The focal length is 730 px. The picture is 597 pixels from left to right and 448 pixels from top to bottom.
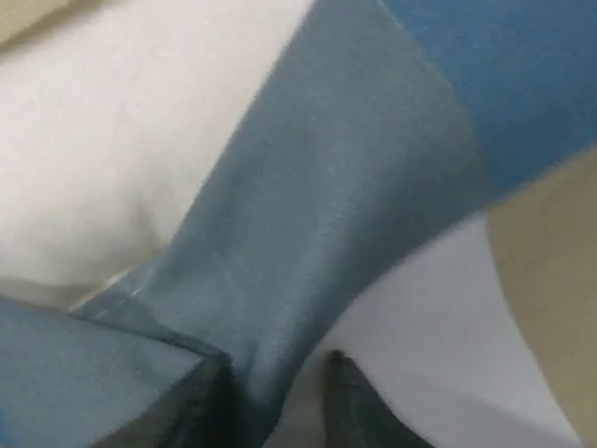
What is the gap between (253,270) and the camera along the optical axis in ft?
0.48

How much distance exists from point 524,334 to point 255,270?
0.06 metres

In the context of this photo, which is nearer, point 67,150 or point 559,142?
point 559,142

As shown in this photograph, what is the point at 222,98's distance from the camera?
15.1 centimetres

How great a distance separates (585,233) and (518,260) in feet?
0.04

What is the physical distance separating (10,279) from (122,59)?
0.06 meters

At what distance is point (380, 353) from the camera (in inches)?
5.97

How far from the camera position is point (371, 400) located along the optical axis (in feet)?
0.38

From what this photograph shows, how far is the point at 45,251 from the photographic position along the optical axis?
0.560 ft

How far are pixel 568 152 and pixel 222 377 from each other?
0.08m

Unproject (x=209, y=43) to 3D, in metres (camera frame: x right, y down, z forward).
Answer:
(-0.018, -0.037, 0.152)

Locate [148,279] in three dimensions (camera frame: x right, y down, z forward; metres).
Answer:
(-0.033, 0.012, 0.160)

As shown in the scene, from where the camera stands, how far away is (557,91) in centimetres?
12.7

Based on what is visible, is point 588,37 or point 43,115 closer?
point 588,37

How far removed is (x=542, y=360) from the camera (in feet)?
0.48

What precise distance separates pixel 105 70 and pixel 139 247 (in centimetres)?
3.9

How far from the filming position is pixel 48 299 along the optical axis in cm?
17.5

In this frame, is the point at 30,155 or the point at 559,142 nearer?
the point at 559,142

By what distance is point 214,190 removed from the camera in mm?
148

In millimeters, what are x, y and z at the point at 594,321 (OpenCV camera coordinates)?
(59, 20, 142)

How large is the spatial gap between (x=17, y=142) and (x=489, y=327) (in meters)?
0.11
